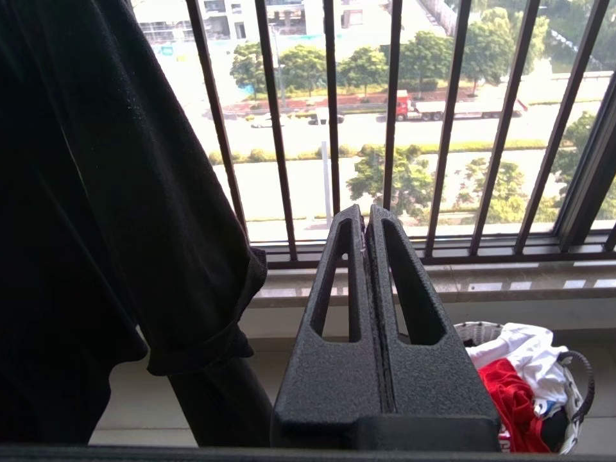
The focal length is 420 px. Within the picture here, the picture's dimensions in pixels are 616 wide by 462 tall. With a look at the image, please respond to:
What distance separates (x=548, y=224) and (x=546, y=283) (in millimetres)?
173

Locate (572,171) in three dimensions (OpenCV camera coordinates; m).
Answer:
(0.673, -0.152, 1.035)

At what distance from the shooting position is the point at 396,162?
3.281 ft

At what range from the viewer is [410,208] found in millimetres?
1097

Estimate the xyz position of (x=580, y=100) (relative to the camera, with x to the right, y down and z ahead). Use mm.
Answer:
(604, -290, 899)

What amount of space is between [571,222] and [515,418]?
60.6cm

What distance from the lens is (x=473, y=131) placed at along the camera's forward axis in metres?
0.94

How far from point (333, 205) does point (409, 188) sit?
199mm

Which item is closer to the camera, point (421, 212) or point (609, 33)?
point (609, 33)

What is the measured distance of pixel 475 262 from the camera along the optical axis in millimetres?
1144

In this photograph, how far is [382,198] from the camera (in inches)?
41.21

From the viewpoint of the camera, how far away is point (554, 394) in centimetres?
80.8

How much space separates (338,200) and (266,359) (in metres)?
0.59

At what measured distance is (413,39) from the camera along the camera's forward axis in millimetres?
808

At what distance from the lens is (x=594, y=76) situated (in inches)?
33.83

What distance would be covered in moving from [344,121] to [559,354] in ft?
2.22

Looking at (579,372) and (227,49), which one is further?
(579,372)

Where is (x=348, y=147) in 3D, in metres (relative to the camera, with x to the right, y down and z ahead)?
(0.092, -0.195, 0.977)

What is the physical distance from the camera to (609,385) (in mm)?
1144

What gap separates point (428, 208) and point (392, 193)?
11.4 cm
